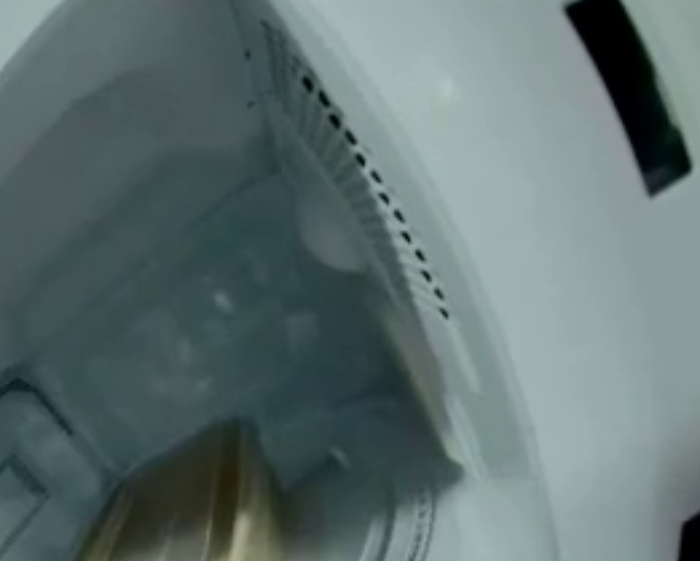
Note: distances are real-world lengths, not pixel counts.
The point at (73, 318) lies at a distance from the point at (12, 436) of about 11.9 cm.
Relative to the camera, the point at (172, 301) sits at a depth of 30.2 cm.
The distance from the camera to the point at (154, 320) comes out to 30.2 cm.
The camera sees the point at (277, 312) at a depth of 31.0 cm.
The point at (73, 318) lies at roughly 27.6 cm from the camera.
